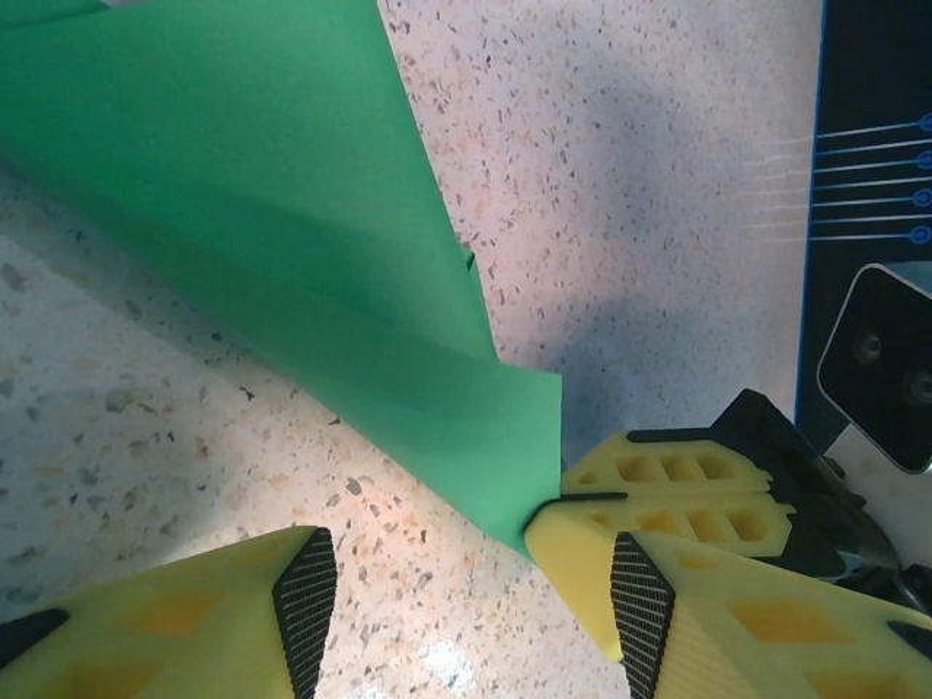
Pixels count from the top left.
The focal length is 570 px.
end effector lateral offset to the green sheet at (x=238, y=137) (mm; positive means right): -40
wrist image vertical delta from the gripper's centerline to the green sheet at (x=238, y=137) (mm; count up as positive): +61
